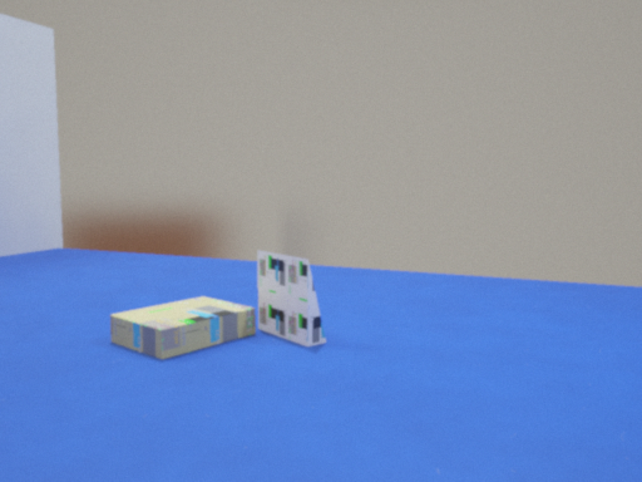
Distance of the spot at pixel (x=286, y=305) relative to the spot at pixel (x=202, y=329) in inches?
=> 3.3
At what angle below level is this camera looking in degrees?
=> 6
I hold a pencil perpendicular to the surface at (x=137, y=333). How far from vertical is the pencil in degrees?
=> 90
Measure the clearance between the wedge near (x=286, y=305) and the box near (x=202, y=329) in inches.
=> 0.5
